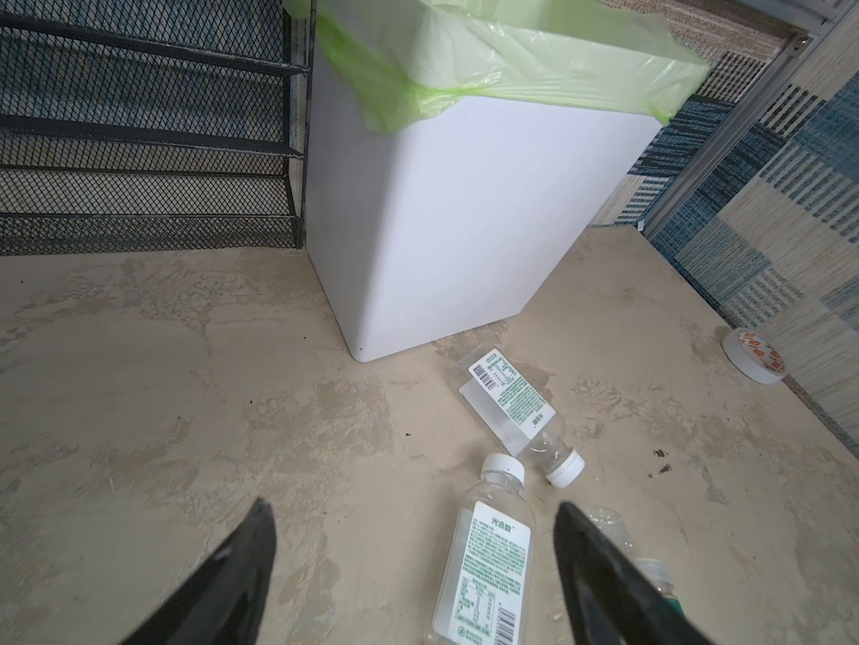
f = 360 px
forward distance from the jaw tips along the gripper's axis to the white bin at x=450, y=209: 21.7 cm
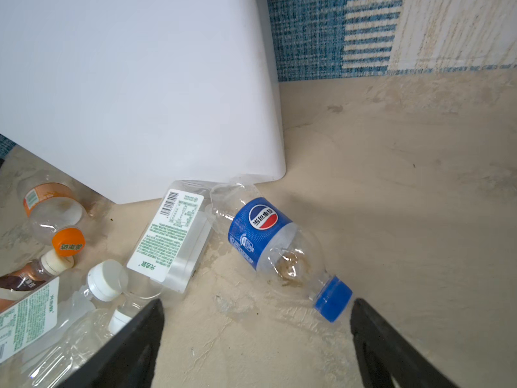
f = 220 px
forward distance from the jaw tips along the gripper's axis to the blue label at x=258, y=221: 10.3 cm
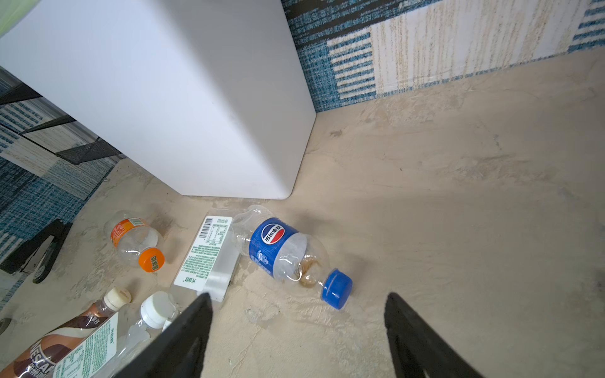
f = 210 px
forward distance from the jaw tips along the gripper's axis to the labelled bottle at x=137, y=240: 20.9 cm
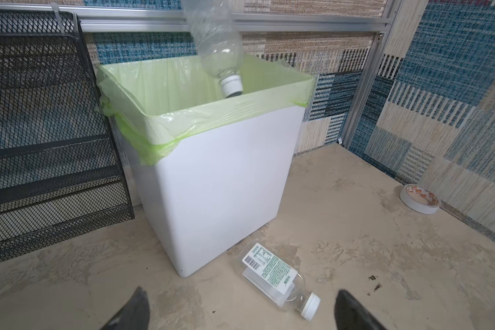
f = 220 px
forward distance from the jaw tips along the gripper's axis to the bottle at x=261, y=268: 23.1 cm
